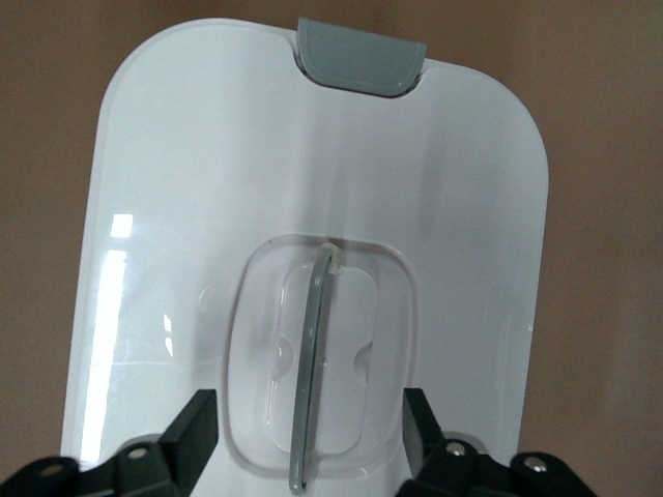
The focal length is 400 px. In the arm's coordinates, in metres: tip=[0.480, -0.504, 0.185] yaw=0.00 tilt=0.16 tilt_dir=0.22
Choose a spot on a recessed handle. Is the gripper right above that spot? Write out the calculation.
Recessed handle: at (316, 362)
Going straight down, the gripper lands at: (303, 374)
Gap right in the image ~ 0.007 m
Gap up in the image ~ 0.004 m
Image right, in the arm's axes = (cos(yaw), sin(yaw)) = (cos(0.00), sin(0.00)) = (1.000, 0.000)
Image up, in the arm's axes = (-sin(yaw), cos(yaw)) = (0.000, 1.000)
Move = gap right * image right + gap up * image up = 0.007 * (1.000, 0.000) + 0.004 * (0.000, 1.000) = (0.007, 0.004) m
Target = tip + move = (0.480, -0.504) + (0.007, 0.004) = (0.487, -0.500) m
Distance to move = sqrt(0.007**2 + 0.004**2) = 0.008 m
Lined up (within 0.02 m)? 0.008 < 0.02, so yes
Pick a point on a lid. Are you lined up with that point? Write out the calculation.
Lid: at (166, 175)
Going straight down, the gripper lands at: (303, 374)
Gap right in the image ~ -0.060 m
Gap up in the image ~ 0.097 m
Image right, in the arm's axes = (cos(yaw), sin(yaw)) = (cos(0.00), sin(0.00)) = (1.000, 0.000)
Image up, in the arm's axes = (-sin(yaw), cos(yaw)) = (0.000, 1.000)
Move = gap right * image right + gap up * image up = -0.060 * (1.000, 0.000) + 0.097 * (0.000, 1.000) = (-0.060, 0.097) m
Target = tip + move = (0.480, -0.504) + (-0.060, 0.097) = (0.420, -0.407) m
Distance to move = sqrt((-0.060)**2 + 0.097**2) = 0.114 m
Lined up (within 0.02 m)? 0.114 >= 0.02, so no
